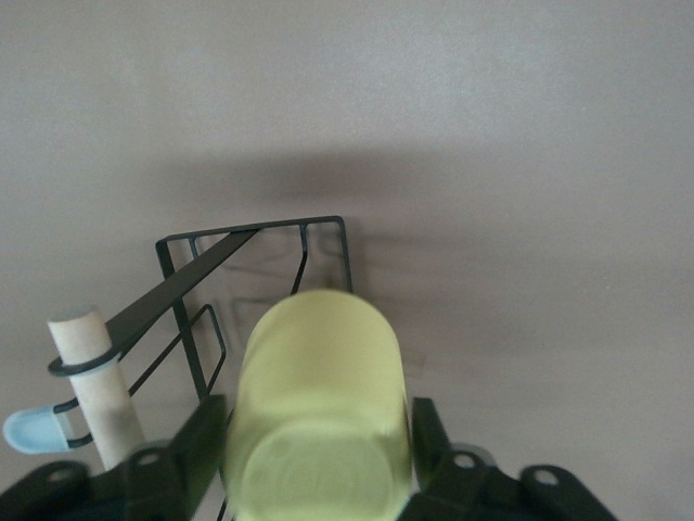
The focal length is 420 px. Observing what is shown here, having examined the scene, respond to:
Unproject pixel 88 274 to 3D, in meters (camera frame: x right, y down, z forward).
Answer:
(-0.195, 0.009, 0.311)

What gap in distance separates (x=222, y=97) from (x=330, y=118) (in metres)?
0.070

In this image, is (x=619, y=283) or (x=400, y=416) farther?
(x=619, y=283)

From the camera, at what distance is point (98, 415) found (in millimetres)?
127

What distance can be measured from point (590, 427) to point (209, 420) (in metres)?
0.301

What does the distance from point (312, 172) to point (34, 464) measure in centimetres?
36.2

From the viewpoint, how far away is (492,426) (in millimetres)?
324

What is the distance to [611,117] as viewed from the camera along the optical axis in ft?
0.827

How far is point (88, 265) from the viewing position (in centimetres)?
30.9

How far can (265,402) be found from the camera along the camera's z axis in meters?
0.126

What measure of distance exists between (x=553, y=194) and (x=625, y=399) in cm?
16.8

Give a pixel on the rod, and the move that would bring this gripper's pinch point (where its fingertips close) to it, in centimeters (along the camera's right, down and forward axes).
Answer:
[105,409], offset (-6.4, -1.5, -3.6)

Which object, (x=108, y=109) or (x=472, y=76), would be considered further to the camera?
(x=108, y=109)

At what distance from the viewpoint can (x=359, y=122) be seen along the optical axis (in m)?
0.264

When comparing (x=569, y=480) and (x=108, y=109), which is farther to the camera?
(x=108, y=109)

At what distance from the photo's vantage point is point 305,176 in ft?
0.908

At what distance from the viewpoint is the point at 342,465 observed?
0.396 ft

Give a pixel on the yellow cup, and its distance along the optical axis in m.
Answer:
(320, 391), 0.126 m

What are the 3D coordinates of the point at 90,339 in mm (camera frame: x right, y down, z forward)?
(-76, 23, 122)
